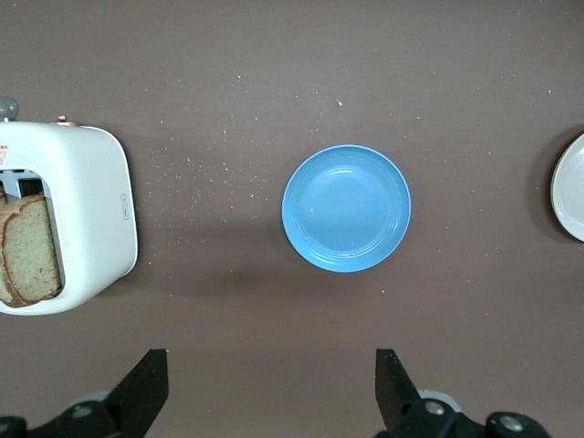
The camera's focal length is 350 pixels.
**Question:** Sharing only one half of the picture, left or right, which half would mostly show the toaster?
**Answer:** Left.

**Question:** Pulling the toaster toward the side edge of the photo it's farthest from: left or right?
**Answer:** Right.

